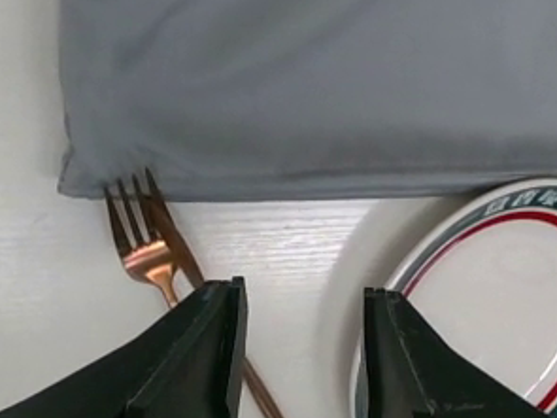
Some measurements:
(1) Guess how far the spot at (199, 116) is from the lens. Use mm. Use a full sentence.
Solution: The estimated depth of the spot at (199, 116) from the camera is 311 millimetres.
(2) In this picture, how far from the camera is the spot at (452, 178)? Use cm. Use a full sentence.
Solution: In this image, the depth of the spot at (452, 178) is roughly 37.0 centimetres.
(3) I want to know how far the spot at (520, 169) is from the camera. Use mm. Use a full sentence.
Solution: Looking through the camera, the spot at (520, 169) is about 386 millimetres away.
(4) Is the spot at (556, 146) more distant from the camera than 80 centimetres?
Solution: No
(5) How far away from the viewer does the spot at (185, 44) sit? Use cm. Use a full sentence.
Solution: The distance between the lens and the spot at (185, 44) is 29.7 centimetres.
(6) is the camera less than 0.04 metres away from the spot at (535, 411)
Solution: No
